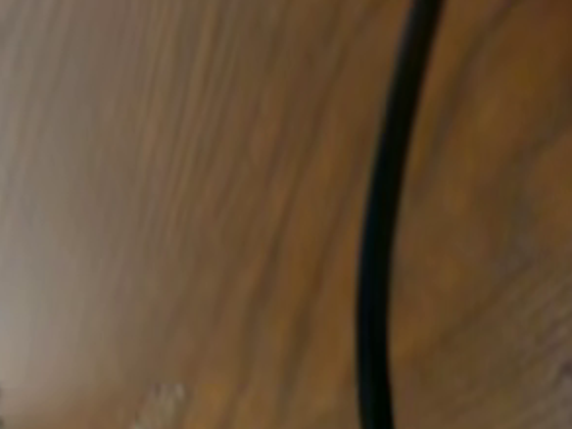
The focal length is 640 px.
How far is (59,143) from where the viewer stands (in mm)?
311

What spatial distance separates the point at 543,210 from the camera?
133 mm

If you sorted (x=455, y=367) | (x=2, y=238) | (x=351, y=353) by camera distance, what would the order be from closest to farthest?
(x=455, y=367) < (x=351, y=353) < (x=2, y=238)

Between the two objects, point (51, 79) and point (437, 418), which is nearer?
point (437, 418)

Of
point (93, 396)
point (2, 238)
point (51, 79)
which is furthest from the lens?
point (2, 238)

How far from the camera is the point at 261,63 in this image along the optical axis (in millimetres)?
186

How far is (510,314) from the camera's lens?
0.145 metres

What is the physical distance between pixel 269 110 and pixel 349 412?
0.095m

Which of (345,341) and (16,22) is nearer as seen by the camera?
(345,341)

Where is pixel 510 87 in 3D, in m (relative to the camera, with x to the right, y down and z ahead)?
(0.046, -0.026, 0.132)

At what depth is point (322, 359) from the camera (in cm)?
19.9

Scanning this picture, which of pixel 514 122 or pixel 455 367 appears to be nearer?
pixel 514 122

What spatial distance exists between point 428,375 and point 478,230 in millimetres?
45

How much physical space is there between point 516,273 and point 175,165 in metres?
0.135

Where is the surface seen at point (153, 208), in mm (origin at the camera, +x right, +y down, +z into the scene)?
(-54, -2, 256)

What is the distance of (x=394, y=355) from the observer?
17.5 centimetres

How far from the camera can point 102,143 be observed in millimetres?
276

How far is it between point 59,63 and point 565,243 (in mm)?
236

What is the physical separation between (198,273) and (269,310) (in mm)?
41

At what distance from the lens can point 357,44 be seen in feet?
0.519

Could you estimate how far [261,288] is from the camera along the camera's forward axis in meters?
0.214

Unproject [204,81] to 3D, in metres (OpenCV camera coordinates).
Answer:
(-0.027, -0.043, 0.208)

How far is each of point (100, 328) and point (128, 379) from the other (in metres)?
0.032
